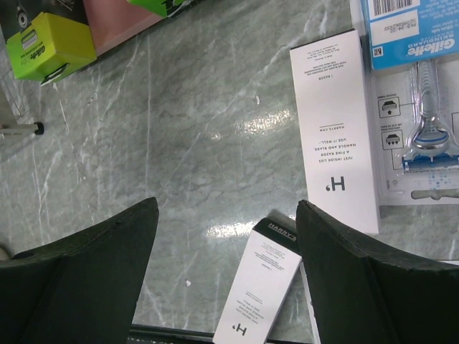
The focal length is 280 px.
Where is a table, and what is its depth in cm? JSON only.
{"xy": [226, 207], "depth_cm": 34.0}
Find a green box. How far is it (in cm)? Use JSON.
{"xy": [46, 39], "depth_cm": 32.3}
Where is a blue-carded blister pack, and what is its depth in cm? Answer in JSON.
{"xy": [419, 72], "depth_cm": 21.6}
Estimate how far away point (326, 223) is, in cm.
10.5
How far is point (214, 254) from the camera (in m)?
0.360
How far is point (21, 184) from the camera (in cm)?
56.4
